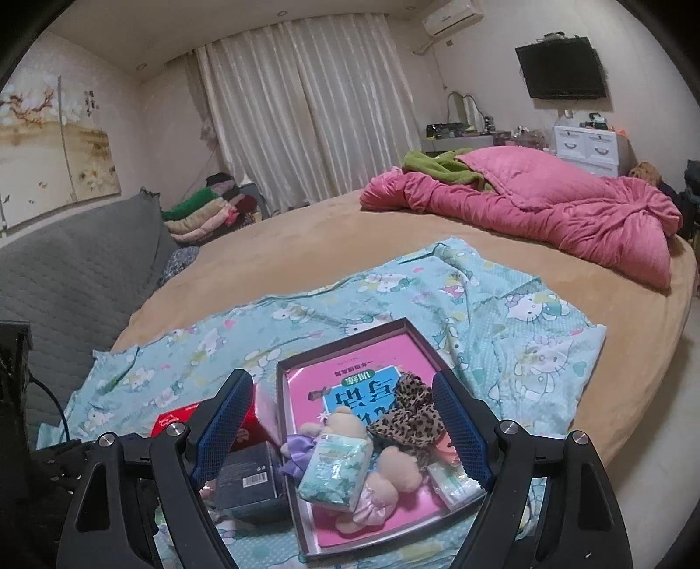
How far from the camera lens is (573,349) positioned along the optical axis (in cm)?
27.6

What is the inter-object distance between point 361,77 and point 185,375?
3.252 meters

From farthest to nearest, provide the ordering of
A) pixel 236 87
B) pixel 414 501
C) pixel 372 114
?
pixel 372 114, pixel 236 87, pixel 414 501

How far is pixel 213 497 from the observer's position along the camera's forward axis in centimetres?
22.5

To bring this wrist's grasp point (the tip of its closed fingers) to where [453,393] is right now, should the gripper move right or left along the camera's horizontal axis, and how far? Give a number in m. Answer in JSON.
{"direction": "right", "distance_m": 0.042}

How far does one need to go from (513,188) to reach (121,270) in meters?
1.680

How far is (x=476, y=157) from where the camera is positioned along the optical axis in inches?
37.72

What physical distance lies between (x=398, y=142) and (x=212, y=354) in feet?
10.207

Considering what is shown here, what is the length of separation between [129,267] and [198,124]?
6.724 feet

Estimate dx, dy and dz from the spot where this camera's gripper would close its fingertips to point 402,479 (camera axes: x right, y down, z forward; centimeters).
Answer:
(5.2, 13.0, 7.8)

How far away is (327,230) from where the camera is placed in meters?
1.117

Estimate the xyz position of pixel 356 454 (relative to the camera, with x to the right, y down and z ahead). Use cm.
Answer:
(1.0, 14.4, 22.3)

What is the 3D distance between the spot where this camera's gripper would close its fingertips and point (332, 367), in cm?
30.0

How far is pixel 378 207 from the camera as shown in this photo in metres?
1.161

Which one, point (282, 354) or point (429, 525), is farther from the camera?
point (282, 354)

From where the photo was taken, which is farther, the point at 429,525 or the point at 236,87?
the point at 236,87

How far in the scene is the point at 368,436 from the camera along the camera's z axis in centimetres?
28.2

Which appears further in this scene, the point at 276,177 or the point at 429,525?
the point at 276,177

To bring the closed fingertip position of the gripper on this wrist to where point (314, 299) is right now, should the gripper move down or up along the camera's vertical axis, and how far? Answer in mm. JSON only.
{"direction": "up", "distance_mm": 37}

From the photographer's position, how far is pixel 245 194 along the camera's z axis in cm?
241.2

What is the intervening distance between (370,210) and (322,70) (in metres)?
2.292

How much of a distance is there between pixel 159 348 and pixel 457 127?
354.2 cm

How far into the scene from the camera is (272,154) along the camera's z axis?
2.466 metres

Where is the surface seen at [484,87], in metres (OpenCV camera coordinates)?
(1.438, -2.181, 1.855)

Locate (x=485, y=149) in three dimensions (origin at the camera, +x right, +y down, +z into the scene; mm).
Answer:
(627, -672, 955)

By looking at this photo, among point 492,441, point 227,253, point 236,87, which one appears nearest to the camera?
point 492,441

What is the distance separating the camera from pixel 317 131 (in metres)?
2.479
